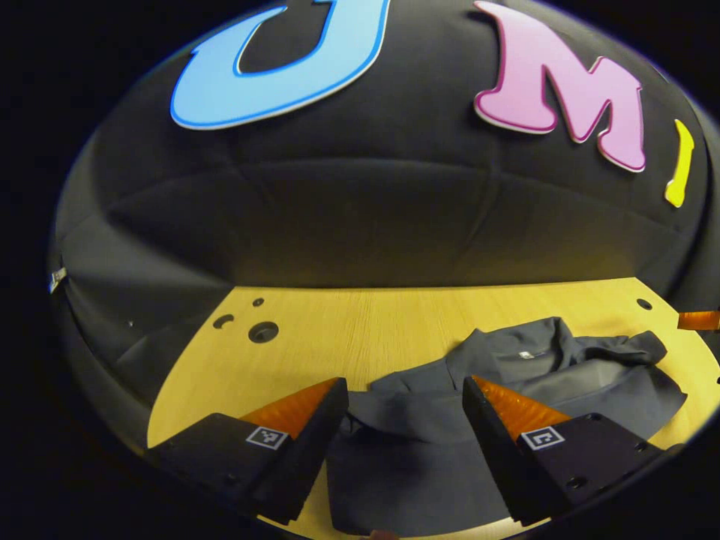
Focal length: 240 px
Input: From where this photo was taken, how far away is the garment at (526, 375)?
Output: That's 217 mm.
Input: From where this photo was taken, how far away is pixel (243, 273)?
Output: That's 413 mm.
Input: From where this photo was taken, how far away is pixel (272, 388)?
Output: That's 254 mm.
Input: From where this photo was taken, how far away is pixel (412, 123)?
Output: That's 213 mm.
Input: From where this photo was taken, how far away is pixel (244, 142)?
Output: That's 229 mm.
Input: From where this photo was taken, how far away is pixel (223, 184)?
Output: That's 270 mm.
